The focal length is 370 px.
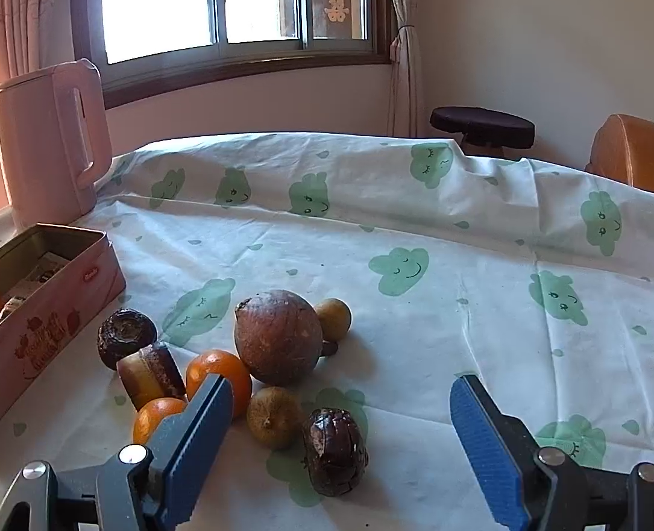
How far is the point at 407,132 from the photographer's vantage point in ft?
7.269

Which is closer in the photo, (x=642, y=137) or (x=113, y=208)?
(x=113, y=208)

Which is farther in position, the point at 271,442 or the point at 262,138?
the point at 262,138

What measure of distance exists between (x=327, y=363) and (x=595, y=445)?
6.13 inches

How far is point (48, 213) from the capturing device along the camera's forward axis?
1.256 ft

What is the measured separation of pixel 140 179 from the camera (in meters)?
0.437

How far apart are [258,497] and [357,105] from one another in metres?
2.131

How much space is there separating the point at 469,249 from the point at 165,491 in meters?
0.291

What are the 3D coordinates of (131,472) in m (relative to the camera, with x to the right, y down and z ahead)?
(-0.043, 0.044, 0.063)

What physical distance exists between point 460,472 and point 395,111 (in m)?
2.353

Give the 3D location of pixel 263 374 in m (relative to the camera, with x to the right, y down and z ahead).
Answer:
(-0.031, 0.052, 0.172)

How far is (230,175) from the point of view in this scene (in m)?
0.396

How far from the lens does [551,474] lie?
2.35 inches

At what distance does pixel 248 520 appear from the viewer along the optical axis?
126mm

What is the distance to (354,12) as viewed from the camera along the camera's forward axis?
1.870 m

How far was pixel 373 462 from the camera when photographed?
149 millimetres

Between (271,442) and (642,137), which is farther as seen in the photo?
(642,137)

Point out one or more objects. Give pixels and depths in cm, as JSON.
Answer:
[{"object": "pink tin", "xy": [34, 337], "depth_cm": 19.0}, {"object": "red double-happiness paper sign", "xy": [336, 7], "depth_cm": 174.5}]
